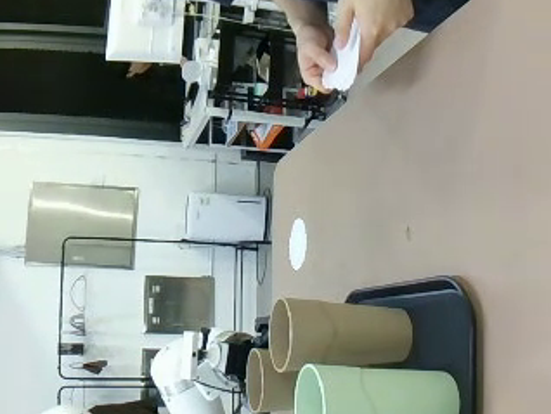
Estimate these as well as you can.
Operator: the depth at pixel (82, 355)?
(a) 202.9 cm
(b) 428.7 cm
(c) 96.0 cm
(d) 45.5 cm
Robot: b
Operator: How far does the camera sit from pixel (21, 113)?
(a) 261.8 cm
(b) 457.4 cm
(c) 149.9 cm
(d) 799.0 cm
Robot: b
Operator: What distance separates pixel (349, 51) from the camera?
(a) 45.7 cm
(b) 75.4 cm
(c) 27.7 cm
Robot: b
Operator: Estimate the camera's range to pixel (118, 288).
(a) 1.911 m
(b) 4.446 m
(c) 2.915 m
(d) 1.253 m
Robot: b
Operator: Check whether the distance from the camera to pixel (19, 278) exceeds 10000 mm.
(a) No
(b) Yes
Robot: a
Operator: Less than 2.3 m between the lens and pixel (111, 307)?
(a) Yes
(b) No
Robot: b
